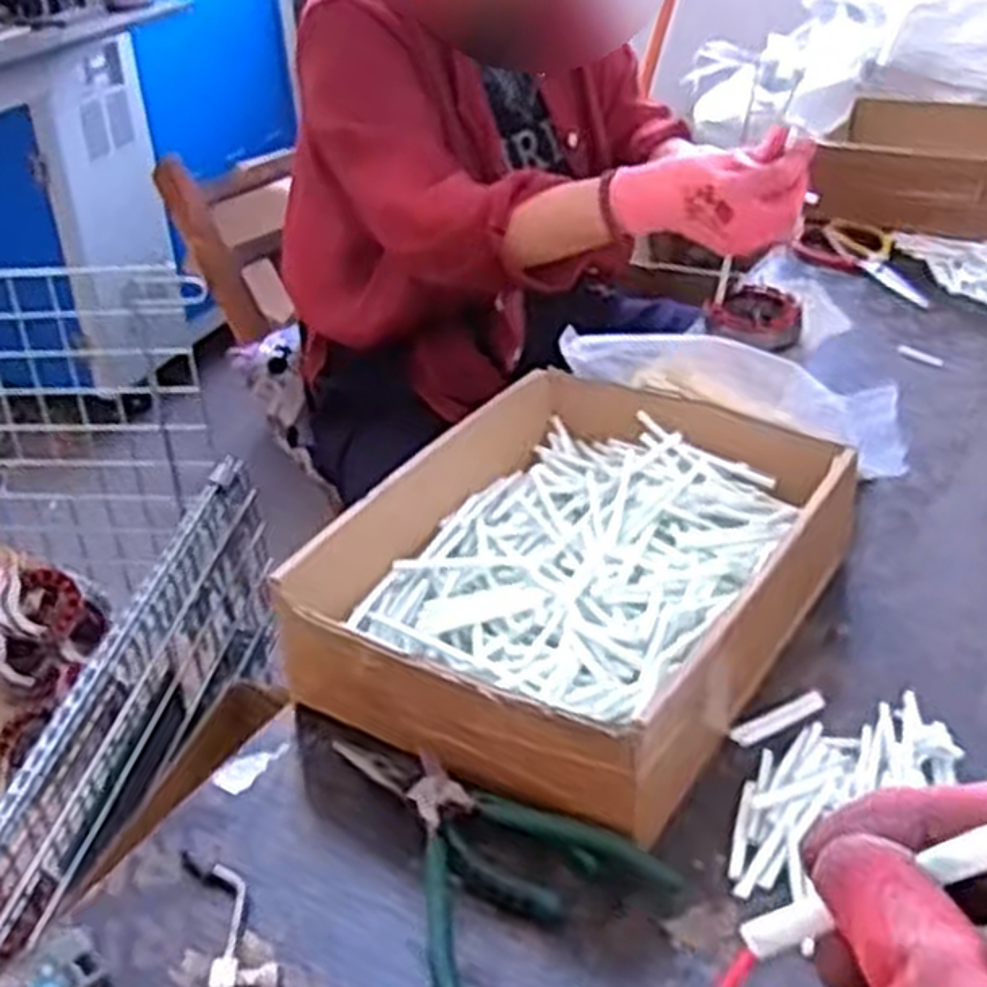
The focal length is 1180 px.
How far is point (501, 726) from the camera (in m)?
0.697
